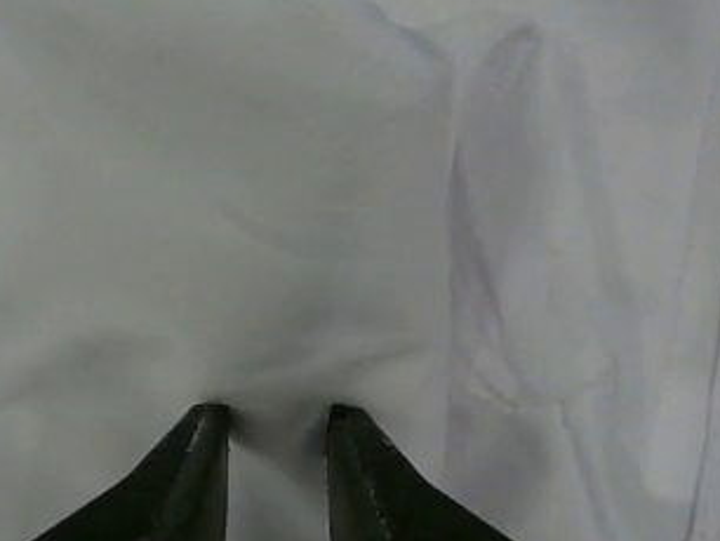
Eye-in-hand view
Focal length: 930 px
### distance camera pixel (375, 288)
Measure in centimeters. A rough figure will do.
about 15cm

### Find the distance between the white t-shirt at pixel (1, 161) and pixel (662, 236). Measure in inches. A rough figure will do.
about 5in

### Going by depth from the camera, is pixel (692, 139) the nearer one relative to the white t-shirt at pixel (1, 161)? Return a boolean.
false

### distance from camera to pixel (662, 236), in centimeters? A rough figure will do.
about 18cm

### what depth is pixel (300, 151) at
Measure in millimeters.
about 146mm

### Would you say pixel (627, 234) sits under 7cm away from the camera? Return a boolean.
false

